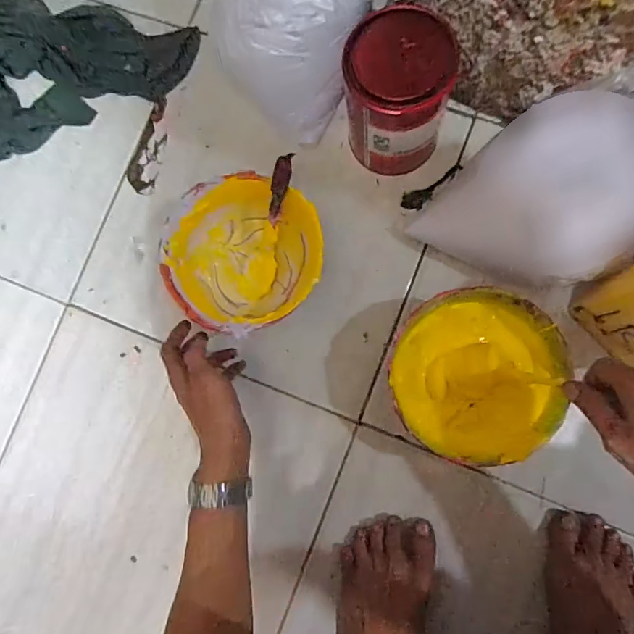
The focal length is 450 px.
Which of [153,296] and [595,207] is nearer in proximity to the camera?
[595,207]

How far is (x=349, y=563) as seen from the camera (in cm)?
48.8

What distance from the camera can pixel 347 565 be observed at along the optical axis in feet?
1.60

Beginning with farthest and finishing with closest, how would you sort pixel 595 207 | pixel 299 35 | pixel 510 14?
pixel 299 35, pixel 595 207, pixel 510 14

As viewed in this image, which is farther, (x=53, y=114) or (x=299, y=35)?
(x=53, y=114)

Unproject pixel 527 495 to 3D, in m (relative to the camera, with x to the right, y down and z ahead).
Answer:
(0.235, 0.199, 0.493)

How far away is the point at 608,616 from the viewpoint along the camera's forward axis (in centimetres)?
43.4

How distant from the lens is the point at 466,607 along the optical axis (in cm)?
47.9

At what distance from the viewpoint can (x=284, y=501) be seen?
20.62 inches

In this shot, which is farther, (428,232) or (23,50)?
(23,50)

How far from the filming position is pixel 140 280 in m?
0.58

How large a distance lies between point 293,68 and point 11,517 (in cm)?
64.4

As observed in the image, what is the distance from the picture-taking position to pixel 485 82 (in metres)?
0.49

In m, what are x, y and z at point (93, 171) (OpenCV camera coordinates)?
(-0.294, -0.192, 0.602)

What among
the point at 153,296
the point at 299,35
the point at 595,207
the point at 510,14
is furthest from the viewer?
the point at 153,296

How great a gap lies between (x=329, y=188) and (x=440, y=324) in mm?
216

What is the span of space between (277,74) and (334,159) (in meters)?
0.11

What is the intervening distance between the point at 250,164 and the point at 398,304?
0.26 m

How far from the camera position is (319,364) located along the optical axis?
0.54m

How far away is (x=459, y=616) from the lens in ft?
1.57

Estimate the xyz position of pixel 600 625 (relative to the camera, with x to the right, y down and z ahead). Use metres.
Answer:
(0.280, 0.305, 0.432)

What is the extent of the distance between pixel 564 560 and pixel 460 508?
0.11 meters

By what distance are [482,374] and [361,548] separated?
233mm
